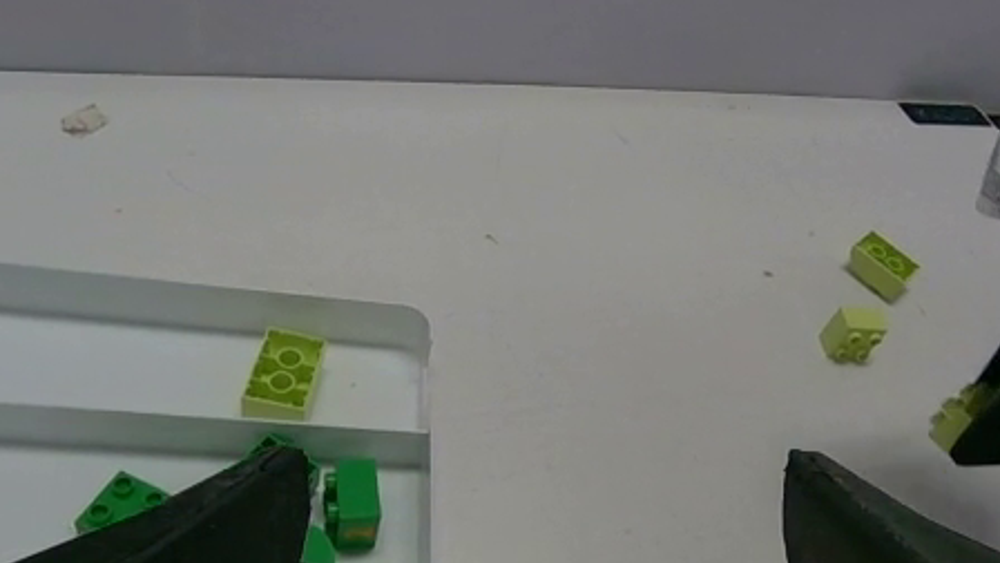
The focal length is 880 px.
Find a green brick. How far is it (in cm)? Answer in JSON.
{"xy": [873, 262], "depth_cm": 65.4}
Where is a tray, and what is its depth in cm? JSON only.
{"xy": [25, 383], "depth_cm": 43.1}
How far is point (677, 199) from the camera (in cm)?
66.8
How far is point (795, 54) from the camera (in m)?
0.78
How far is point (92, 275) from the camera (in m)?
0.45
